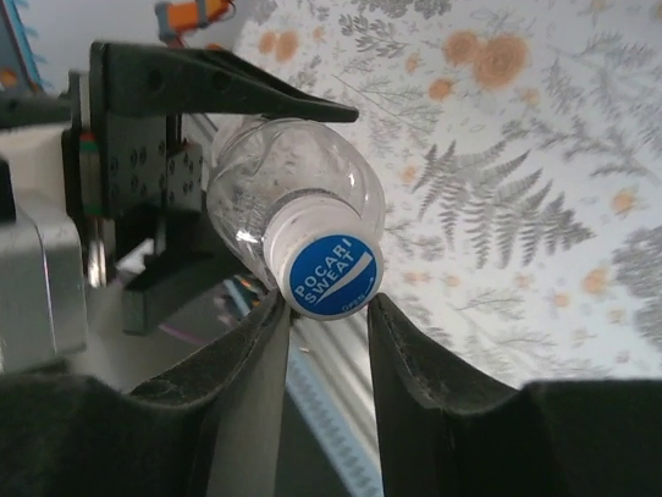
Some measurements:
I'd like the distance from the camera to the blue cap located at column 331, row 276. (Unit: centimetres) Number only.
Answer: 12.6
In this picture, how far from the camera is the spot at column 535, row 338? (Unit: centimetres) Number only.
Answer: 36.2
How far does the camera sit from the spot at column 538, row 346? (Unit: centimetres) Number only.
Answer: 36.1
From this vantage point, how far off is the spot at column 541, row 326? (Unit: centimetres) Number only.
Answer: 35.9
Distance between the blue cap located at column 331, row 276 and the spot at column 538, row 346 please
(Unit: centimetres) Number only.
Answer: 29.0
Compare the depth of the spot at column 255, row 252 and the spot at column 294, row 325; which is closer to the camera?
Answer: spot at column 255, row 252
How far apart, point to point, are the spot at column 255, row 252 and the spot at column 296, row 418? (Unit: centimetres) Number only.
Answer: 41.2
